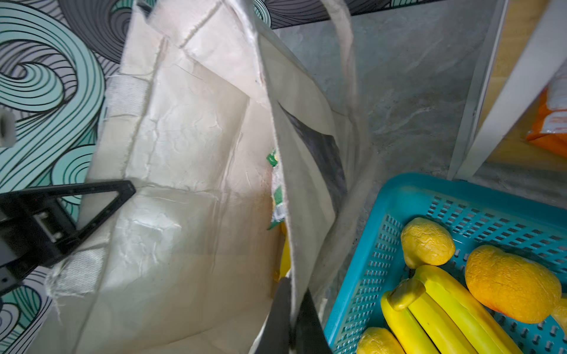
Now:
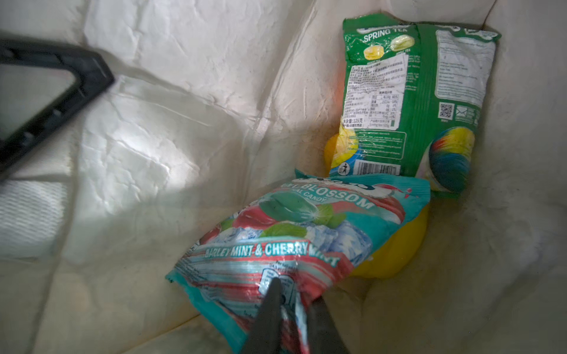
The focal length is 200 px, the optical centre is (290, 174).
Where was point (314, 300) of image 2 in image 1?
on the gripper
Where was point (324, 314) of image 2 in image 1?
on the gripper
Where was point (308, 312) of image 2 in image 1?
on the gripper
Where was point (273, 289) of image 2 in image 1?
on the gripper
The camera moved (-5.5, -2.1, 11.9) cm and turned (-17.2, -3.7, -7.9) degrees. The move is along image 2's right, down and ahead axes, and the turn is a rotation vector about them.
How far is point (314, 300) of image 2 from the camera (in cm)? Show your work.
Match in image 1: it moves with the camera, so can't triangulate
Depth ≈ 7.5 cm
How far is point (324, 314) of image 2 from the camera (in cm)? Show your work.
Match in image 1: it moves with the camera, so can't triangulate
Depth ≈ 6.9 cm
